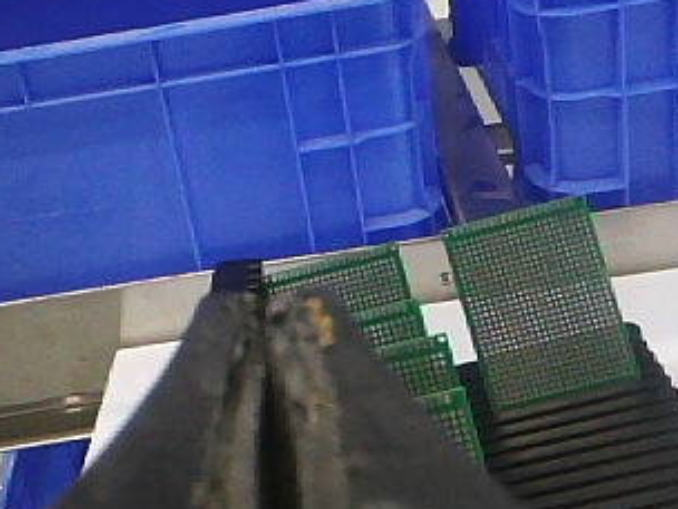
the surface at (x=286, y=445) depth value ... 11 cm
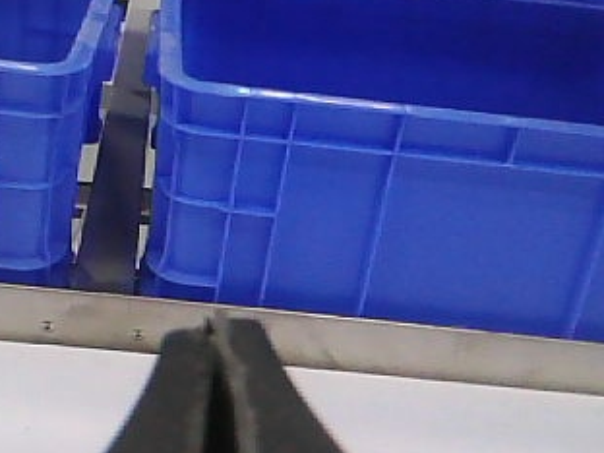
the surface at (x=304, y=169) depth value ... 57 cm
